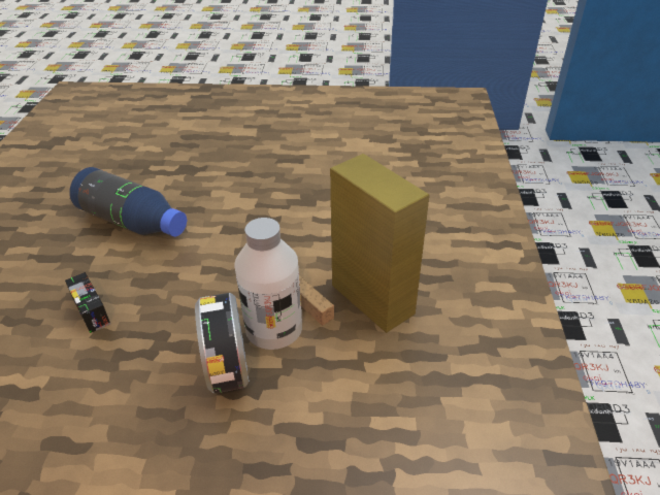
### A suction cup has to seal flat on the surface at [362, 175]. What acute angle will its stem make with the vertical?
0°

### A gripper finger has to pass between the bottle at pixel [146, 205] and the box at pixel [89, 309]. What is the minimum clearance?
0.08 metres

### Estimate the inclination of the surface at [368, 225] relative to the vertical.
0°

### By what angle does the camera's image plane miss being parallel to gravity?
41°

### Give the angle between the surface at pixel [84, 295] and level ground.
0°

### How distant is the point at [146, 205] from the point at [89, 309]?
0.15 metres

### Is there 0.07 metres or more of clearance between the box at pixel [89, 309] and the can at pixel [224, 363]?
Yep

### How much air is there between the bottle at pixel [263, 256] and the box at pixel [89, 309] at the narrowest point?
0.14 metres

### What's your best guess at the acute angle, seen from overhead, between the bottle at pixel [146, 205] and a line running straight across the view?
30°

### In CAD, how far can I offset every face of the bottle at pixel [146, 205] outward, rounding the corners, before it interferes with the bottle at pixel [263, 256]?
0.15 metres

